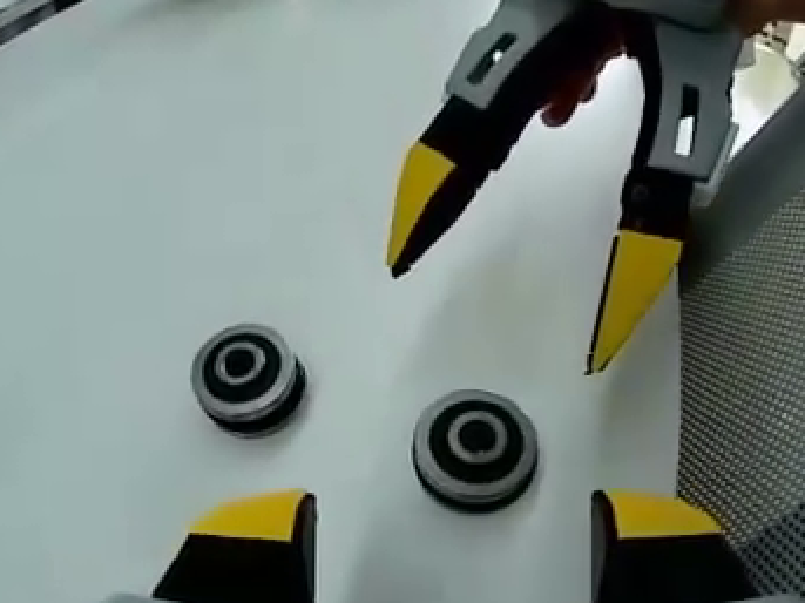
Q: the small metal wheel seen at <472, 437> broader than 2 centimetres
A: yes
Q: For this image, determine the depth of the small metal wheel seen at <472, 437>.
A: 15.9 centimetres
